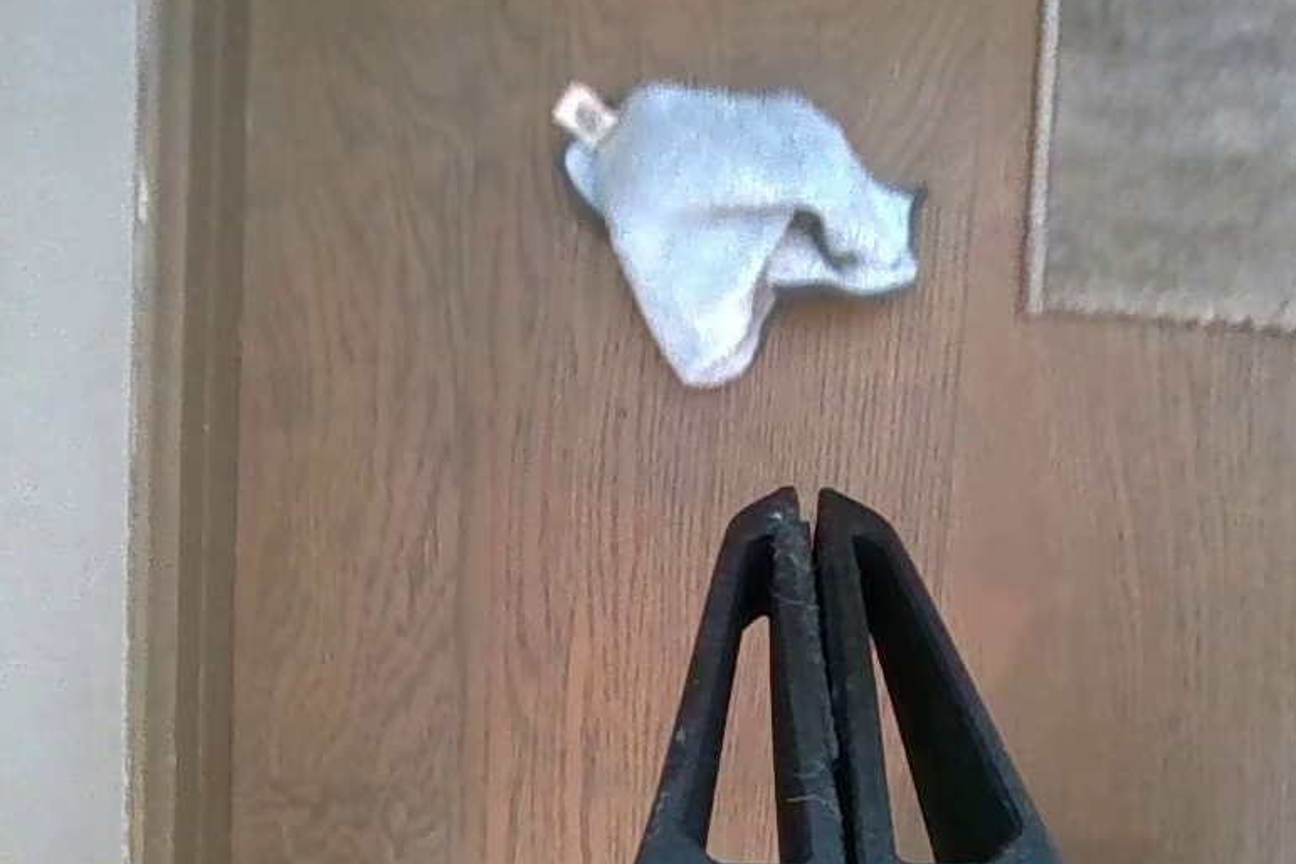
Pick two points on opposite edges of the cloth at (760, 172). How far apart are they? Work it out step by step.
Real size ≈ 12.0 cm
Endpoints: (613, 252), (841, 130)
Apparent size = √((841 − 613)² + (252 − 130)²) = 259 px
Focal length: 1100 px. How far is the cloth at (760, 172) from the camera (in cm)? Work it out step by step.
Distance = focal length × real size ÷ apparent size = 1100 × 12.0 ÷ 259 = 51.0 cm
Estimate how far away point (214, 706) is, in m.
0.557
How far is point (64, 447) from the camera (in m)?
0.439
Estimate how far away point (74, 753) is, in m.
0.466
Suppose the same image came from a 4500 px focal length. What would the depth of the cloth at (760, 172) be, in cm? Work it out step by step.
Distance = focal length × real size ÷ apparent size = 4500 × 12.0 ÷ 259 = 208.5 cm
